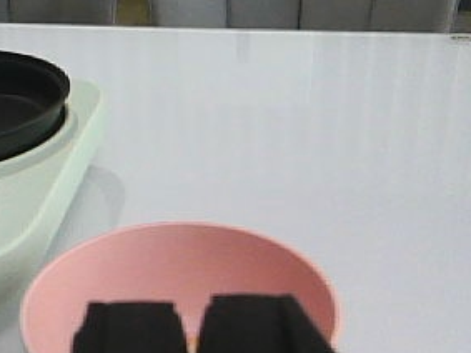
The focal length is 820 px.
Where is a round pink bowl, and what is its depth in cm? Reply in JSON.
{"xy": [180, 263], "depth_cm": 39.1}
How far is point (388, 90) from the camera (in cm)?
72.8
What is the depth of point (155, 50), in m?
0.839
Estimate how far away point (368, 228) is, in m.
0.508
